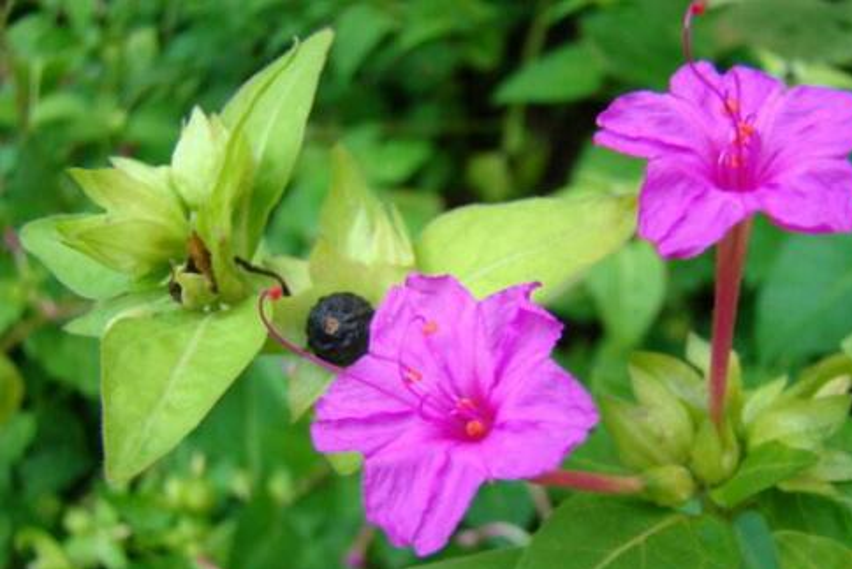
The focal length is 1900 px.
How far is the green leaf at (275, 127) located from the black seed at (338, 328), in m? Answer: 0.027
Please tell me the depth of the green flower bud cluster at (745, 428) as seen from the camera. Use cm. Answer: 21.3
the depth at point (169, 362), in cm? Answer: 20.0
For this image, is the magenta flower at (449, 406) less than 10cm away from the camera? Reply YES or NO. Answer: NO
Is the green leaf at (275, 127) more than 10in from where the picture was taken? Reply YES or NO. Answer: NO
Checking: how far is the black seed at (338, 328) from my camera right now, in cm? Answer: 20.3
